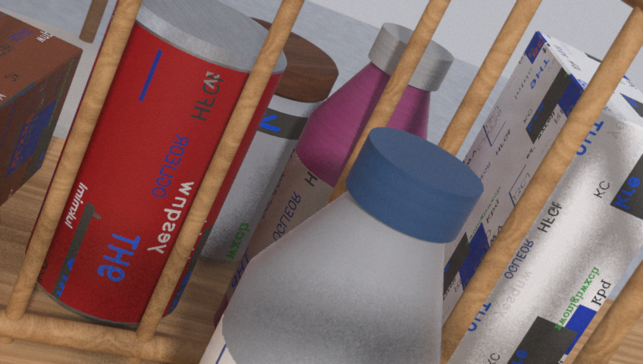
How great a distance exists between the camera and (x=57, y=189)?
30.1 centimetres

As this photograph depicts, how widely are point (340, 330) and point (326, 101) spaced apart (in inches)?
6.43

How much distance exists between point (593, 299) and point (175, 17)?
17.0 cm

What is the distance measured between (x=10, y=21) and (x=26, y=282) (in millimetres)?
146

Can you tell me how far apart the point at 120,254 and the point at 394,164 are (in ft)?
0.55

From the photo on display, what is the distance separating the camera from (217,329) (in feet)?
0.77

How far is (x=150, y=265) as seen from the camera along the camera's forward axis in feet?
1.14

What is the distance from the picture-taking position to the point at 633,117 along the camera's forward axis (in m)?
0.28

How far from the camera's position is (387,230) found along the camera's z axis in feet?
0.69

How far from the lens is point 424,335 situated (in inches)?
8.52

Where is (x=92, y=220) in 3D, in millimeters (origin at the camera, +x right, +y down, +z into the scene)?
(-84, 14, 338)

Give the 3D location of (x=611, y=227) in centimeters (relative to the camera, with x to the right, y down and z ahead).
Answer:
(8.9, 1.4, 28.3)

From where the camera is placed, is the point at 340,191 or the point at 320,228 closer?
the point at 320,228

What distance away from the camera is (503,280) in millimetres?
291

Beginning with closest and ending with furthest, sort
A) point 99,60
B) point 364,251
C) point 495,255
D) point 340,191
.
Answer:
point 364,251 < point 495,255 < point 99,60 < point 340,191

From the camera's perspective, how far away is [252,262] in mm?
230

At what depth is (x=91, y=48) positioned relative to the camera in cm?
174.7

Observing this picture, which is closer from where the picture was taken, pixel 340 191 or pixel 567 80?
pixel 567 80

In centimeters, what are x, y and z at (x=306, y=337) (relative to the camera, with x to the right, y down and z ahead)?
(-0.3, 3.5, 20.8)

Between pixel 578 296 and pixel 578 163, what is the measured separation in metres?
0.05

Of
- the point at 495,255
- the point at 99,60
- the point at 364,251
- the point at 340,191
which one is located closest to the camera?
the point at 364,251

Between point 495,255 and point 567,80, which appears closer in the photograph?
point 495,255

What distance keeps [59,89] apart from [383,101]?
0.16 m
